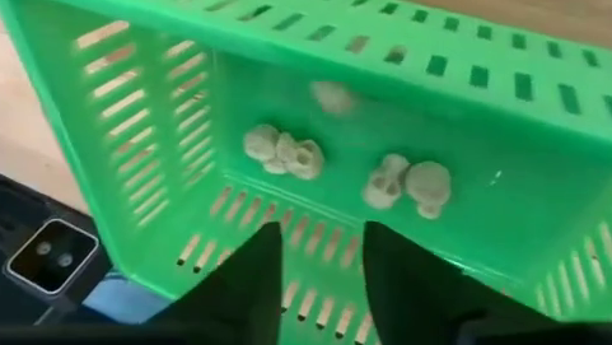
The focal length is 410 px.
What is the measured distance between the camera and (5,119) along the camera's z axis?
0.229 metres

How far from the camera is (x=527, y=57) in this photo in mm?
77

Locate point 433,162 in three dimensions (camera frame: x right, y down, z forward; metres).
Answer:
(0.040, -0.003, 0.131)

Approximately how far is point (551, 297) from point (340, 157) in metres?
0.081

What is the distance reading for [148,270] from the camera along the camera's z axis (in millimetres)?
147

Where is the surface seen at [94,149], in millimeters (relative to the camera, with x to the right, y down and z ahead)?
(-59, -6, 111)

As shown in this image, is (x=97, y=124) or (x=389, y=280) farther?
(x=97, y=124)

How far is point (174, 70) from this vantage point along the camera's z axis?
12.4cm

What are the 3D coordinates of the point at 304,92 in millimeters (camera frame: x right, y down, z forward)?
(0, -26, 133)

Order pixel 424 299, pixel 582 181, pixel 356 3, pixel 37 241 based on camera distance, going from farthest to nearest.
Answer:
pixel 37 241 > pixel 582 181 > pixel 356 3 > pixel 424 299

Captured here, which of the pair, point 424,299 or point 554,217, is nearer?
point 424,299

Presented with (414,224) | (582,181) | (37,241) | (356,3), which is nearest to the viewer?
(356,3)

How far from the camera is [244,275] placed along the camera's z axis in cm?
7.3

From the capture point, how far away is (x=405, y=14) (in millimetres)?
89

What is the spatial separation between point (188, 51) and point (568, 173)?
0.115 metres

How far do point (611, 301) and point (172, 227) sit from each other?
0.140 metres

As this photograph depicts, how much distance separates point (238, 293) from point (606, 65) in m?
0.082

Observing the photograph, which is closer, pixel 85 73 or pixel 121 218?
pixel 85 73

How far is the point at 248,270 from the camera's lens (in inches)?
2.95

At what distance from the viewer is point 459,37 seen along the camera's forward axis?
0.082m

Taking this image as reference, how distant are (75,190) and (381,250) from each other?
22.9 centimetres

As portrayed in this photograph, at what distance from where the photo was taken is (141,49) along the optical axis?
109mm

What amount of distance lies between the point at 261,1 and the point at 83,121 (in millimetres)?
59
